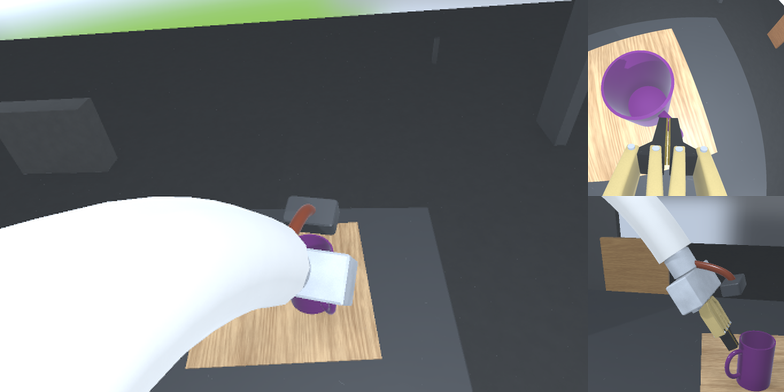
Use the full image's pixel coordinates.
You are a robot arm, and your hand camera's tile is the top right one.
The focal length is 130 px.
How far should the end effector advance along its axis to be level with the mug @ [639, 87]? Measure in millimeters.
113
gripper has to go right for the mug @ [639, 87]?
no
